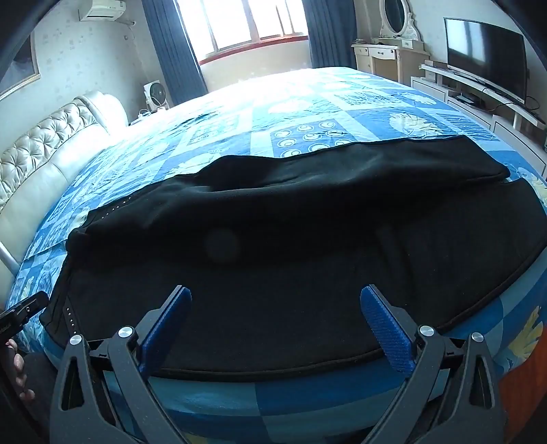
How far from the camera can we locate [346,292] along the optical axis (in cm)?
14.8

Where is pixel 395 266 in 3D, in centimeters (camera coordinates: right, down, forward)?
(9.8, 3.0, 15.3)

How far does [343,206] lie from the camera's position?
0.665ft

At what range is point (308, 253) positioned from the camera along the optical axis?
0.18m

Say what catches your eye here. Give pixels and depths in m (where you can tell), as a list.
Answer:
- TV [485, 57]
- pants [291, 256]: 0.181 m

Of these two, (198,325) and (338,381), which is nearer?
(338,381)

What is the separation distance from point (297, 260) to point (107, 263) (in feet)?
0.82

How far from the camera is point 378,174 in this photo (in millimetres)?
203

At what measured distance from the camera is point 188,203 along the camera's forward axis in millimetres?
224

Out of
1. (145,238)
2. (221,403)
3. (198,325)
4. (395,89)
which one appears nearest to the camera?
(221,403)

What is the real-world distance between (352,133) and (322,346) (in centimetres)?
32.3

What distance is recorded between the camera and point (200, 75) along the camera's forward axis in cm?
207.1

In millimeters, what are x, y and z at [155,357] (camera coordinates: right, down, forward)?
(-47, 50, 60)

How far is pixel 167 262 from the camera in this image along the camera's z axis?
200 millimetres

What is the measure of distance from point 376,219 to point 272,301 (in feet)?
0.41

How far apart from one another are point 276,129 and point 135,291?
0.36 m

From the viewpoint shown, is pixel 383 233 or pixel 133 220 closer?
pixel 383 233

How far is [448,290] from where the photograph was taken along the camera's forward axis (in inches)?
4.89
